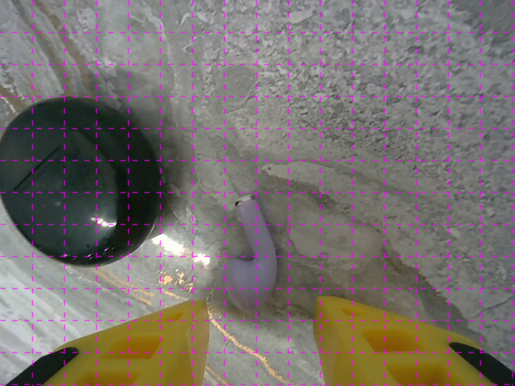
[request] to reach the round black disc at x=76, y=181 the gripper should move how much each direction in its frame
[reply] 4.9 cm to the left / 4.0 cm up / 0.7 cm forward
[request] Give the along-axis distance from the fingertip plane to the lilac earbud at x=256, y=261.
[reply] 0.6 cm
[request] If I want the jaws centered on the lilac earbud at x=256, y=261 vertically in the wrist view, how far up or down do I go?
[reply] 1.4 cm up
